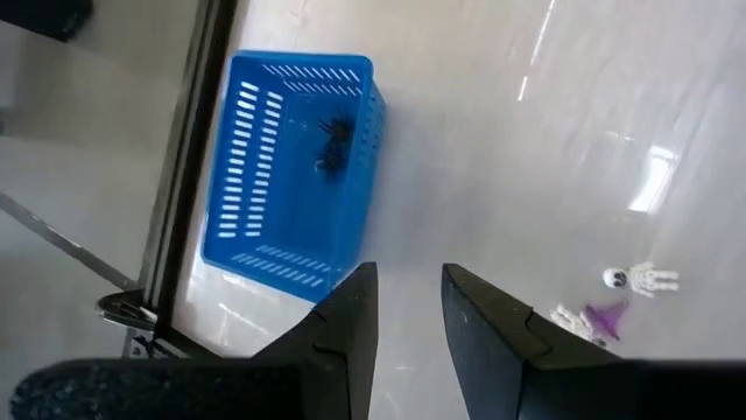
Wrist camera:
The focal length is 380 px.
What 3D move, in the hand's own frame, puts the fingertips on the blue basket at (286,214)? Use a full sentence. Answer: In the gripper's own frame, the offset from the fingertips to the blue basket at (286,214) is 8.5 cm to the left, 5.1 cm down and 19.4 cm forward.
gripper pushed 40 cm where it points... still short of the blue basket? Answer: No
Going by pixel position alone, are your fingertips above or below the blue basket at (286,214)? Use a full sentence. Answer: The fingertips appear below the blue basket at (286,214) in the camera image.
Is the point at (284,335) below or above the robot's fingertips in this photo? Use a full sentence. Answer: In the photo, the point at (284,335) is below the robot's fingertips.
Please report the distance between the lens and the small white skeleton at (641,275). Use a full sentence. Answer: From the viewpoint of this photo, the small white skeleton at (641,275) is 21.4 cm away.
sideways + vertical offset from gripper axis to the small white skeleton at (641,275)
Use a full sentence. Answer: To center the small white skeleton at (641,275) on the tool axis, the gripper moves 14.1 cm to the right and 5.1 cm down.
